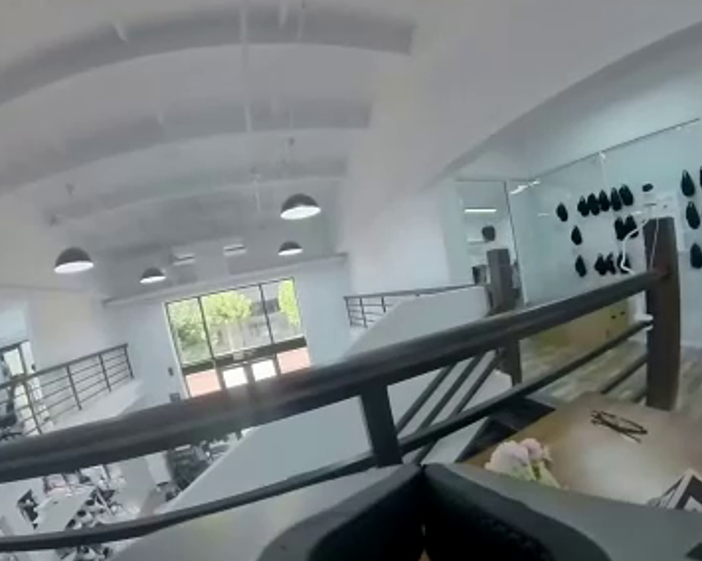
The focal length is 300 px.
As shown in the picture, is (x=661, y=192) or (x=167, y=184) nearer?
(x=661, y=192)

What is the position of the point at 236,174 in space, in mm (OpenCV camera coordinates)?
(-1966, -1796, 5046)

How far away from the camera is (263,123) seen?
3.909 m

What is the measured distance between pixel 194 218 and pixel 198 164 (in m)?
1.307

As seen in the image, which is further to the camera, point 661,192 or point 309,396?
point 661,192

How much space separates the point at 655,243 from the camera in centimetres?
102.3

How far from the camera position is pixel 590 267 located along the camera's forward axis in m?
3.004

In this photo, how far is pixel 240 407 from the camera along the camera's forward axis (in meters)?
0.518

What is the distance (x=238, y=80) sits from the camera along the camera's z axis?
314.5 cm

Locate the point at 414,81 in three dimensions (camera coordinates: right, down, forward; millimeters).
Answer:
(601, -2199, 2979)

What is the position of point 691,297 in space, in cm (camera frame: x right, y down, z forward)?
(332.1, 5.2, 180.8)

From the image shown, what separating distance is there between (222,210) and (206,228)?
0.470 m

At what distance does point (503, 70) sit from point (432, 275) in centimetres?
243.4

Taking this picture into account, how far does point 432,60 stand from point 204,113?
2794 mm

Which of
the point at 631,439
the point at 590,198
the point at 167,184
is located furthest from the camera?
the point at 167,184

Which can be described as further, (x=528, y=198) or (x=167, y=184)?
(x=167, y=184)

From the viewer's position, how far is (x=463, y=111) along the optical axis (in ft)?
7.772

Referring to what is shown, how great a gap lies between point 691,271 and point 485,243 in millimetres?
2574

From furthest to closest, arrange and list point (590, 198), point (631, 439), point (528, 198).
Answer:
1. point (528, 198)
2. point (590, 198)
3. point (631, 439)

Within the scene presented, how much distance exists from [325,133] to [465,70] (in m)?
2.681

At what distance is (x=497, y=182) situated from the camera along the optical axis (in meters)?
3.787

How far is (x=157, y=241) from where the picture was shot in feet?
18.279

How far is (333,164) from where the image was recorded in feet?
17.805
